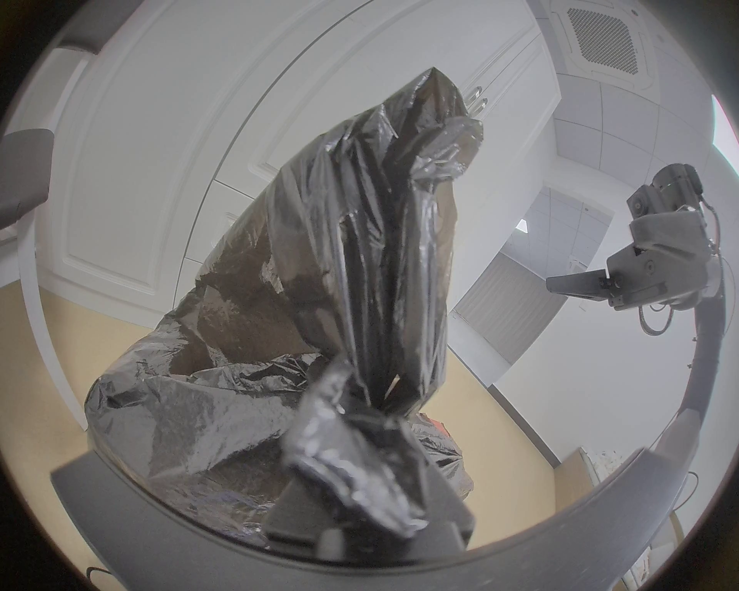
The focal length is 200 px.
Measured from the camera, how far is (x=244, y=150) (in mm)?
290

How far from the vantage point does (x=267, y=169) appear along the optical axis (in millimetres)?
335

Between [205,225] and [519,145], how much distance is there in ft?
3.63

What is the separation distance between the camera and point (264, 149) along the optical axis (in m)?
0.31

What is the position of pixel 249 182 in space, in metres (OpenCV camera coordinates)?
(-0.239, -0.230, 0.332)

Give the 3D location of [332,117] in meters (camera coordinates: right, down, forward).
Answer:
(-0.075, -0.370, 0.321)

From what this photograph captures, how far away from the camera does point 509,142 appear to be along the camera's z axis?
0.55 m

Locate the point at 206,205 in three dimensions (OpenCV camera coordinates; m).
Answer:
(-0.328, -0.184, 0.311)

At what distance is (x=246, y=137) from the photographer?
0.906 feet

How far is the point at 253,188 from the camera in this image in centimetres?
34.3

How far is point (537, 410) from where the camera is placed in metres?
1.37

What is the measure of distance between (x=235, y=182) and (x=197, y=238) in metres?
0.14

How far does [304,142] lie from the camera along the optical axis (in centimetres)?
33.5

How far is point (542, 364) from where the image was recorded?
150.8 centimetres

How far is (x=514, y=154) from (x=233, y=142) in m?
0.97
